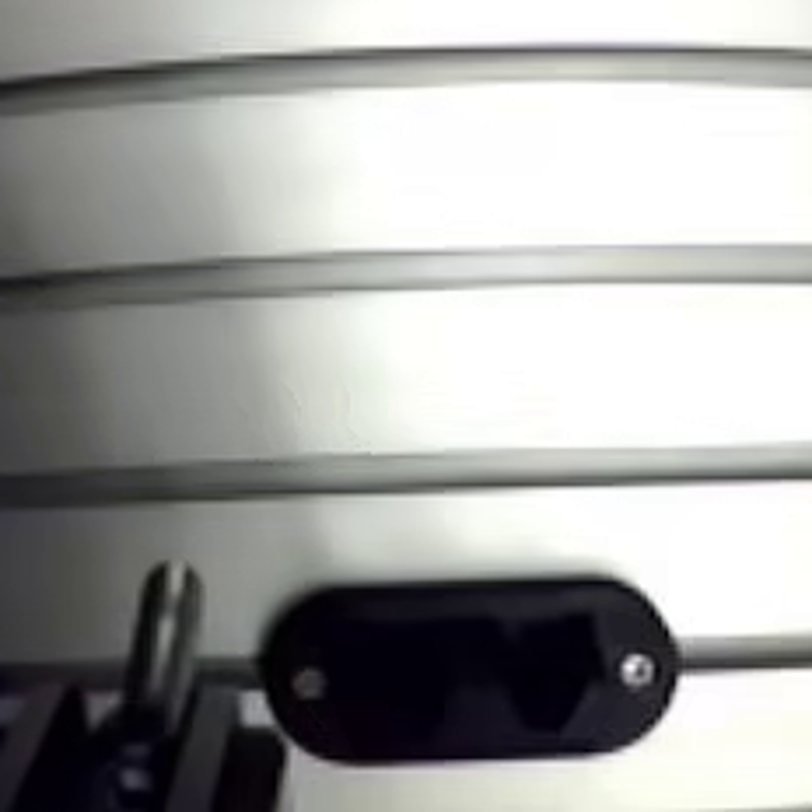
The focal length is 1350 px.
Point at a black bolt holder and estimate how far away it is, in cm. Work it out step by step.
Location: (467, 670)
Edge pixels: (260, 678), (680, 663)
Size in pixels = √((680 − 260)² + (678 − 663)²) = 420 px
Real size ≈ 10.4 cm
Distance from the camera = focal length × real size / size in pixels = 1350 × 10.4 / 420 = 33.4 cm
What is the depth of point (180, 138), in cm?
30.8
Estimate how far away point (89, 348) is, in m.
0.322
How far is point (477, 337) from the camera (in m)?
0.320
